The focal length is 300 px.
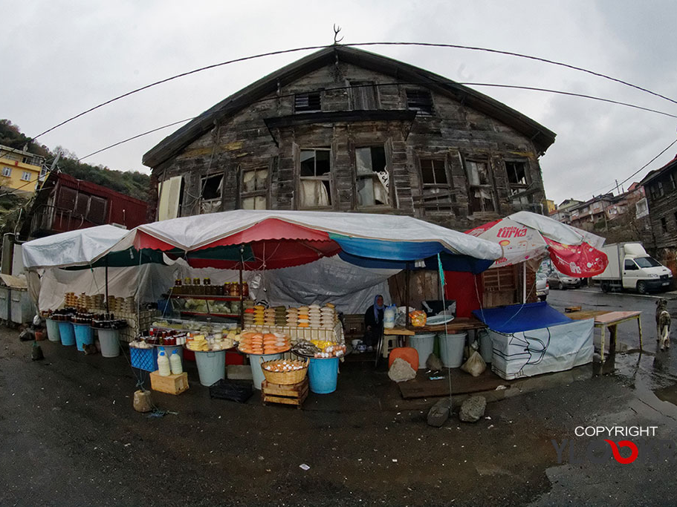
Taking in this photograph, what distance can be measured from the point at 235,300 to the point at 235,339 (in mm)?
1333

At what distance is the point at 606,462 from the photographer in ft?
11.8

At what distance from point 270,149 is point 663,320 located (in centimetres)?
1254

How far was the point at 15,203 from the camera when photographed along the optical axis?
3622 cm

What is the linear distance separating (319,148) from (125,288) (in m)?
8.23

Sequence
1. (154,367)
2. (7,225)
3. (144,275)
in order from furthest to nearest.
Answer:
(7,225)
(144,275)
(154,367)

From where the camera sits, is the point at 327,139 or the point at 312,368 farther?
the point at 327,139

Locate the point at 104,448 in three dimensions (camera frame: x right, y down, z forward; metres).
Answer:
(-3.15, 2.63, 4.00)

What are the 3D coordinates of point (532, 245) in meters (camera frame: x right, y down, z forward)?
(4.41, -0.19, 6.87)

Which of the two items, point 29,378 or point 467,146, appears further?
point 467,146

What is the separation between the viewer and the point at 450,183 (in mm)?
10771

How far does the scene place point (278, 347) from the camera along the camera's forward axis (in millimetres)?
5908

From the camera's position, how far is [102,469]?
3.56m

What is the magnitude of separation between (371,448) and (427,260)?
17.4 ft

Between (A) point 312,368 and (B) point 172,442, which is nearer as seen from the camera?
(B) point 172,442

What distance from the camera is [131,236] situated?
5.90m

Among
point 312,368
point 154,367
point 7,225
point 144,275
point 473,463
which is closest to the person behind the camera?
point 473,463

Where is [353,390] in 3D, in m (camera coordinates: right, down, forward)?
(0.29, 2.74, 5.98)

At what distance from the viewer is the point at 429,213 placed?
10483 millimetres

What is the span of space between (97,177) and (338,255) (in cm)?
5686

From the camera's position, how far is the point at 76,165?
4754cm

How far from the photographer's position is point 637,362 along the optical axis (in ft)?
22.9

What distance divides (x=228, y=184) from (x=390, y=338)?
802 centimetres
